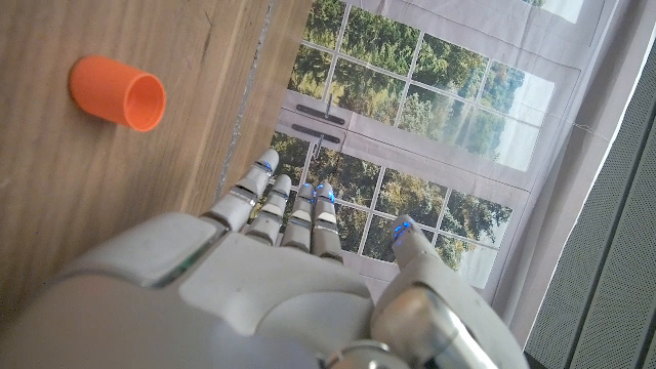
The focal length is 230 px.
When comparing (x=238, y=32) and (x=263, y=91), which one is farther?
(x=263, y=91)

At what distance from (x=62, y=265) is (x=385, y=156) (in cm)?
57.0

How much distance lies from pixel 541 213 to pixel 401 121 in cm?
47.3

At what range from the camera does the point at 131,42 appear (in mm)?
124

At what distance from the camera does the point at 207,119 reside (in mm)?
229

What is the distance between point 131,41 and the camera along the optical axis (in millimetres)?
124

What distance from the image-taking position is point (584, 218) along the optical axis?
3.426 feet

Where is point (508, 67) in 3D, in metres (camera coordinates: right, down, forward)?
(0.465, -0.305, 0.603)

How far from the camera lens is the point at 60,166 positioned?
10.9 centimetres

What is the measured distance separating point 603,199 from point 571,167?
0.711 metres

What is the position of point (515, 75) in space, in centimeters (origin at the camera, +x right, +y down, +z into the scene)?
(48.3, -28.6, 60.6)

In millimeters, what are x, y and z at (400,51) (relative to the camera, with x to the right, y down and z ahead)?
(173, -329, 580)

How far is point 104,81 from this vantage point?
0.103 metres

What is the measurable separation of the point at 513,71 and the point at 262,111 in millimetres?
652

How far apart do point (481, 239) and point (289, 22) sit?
2.237ft

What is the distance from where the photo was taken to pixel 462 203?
0.632m

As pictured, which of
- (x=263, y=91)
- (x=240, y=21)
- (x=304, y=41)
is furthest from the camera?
(x=304, y=41)

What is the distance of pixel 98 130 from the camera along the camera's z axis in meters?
0.122

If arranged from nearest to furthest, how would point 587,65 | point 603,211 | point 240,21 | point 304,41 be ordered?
point 240,21, point 304,41, point 587,65, point 603,211

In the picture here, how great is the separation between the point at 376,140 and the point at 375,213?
0.177 m

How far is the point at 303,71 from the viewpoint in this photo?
56.4cm

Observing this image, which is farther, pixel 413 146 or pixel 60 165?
pixel 413 146

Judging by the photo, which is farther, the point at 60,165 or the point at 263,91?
the point at 263,91
